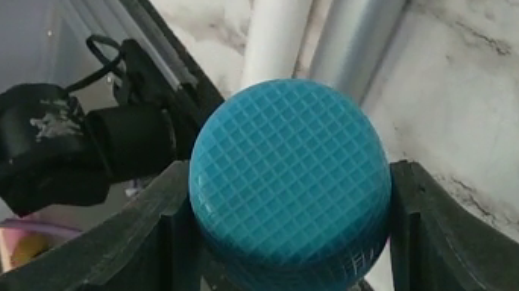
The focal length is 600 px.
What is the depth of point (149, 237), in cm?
9.3
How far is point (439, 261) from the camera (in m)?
0.08
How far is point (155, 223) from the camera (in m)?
0.10
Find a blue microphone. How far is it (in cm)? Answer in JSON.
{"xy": [289, 167], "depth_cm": 11.0}
